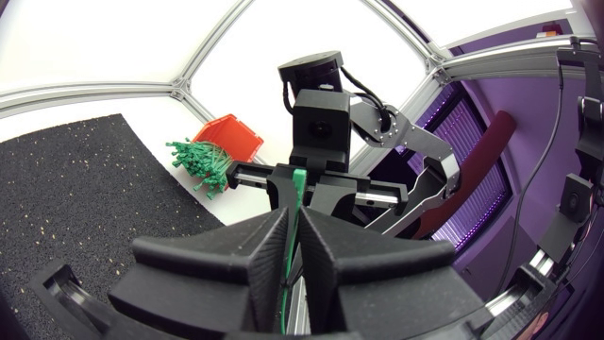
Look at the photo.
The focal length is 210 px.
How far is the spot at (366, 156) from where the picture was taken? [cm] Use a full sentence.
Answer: The spot at (366, 156) sits 72.6 centimeters from the camera.
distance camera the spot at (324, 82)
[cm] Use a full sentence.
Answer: The spot at (324, 82) is at a depth of 19.5 centimeters.
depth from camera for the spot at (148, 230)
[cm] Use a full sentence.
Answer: From the lens, the spot at (148, 230) is about 27.6 centimeters away.
